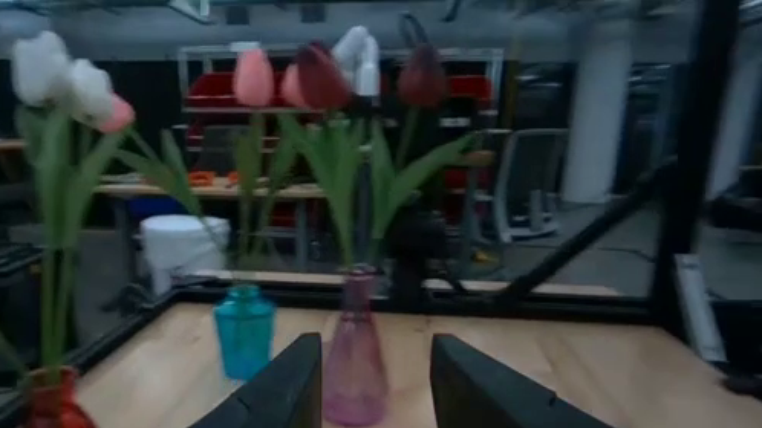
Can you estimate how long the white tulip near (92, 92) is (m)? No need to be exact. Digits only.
0.05
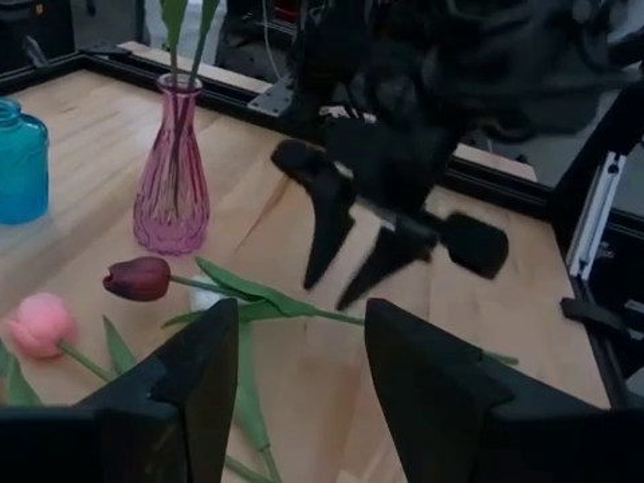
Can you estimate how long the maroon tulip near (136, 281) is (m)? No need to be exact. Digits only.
0.05
